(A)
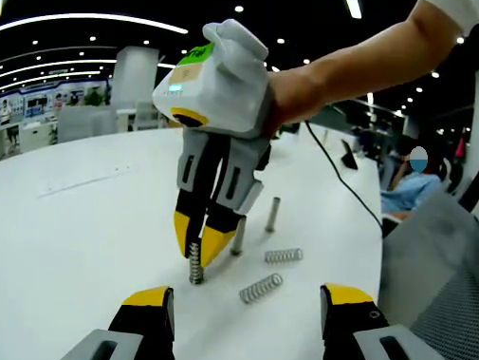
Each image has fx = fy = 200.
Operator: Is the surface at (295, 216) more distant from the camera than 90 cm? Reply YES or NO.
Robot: NO
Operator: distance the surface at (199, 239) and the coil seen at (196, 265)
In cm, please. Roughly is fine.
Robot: 3 cm
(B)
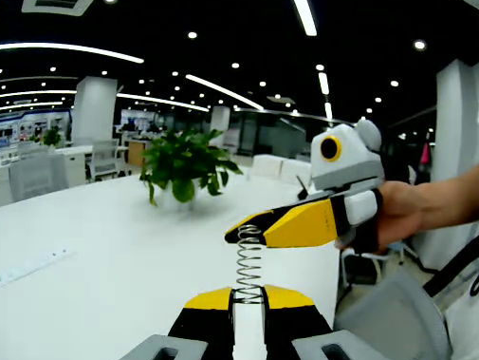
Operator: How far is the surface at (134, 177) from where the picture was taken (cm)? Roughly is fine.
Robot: 112 cm
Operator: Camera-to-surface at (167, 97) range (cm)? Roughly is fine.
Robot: 567 cm
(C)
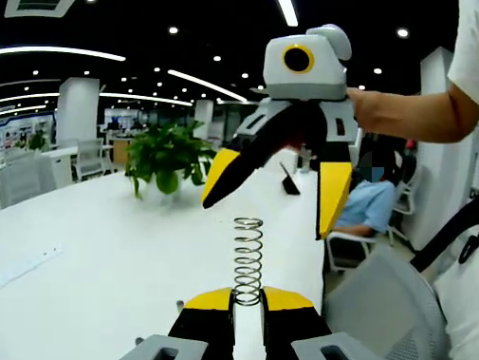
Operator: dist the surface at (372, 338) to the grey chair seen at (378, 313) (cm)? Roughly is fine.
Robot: 4 cm
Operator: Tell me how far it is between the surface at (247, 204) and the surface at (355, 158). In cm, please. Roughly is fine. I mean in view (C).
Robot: 66 cm
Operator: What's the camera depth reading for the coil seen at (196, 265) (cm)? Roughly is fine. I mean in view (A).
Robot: 19 cm
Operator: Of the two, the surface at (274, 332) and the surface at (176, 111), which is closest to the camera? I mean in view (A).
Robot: the surface at (176, 111)
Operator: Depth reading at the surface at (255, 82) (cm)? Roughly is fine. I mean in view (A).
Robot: 12 cm
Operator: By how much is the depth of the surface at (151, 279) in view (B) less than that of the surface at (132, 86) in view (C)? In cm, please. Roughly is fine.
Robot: 475 cm
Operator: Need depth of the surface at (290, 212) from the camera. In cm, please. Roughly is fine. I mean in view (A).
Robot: 39 cm
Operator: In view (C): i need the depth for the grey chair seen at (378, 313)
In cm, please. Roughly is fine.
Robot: 18 cm
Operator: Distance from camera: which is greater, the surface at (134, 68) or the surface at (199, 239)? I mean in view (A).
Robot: the surface at (134, 68)
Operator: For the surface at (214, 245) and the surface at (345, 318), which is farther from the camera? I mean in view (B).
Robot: the surface at (214, 245)
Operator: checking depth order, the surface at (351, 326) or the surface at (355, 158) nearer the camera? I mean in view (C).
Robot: the surface at (355, 158)
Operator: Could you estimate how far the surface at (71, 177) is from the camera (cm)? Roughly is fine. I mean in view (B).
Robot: 191 cm
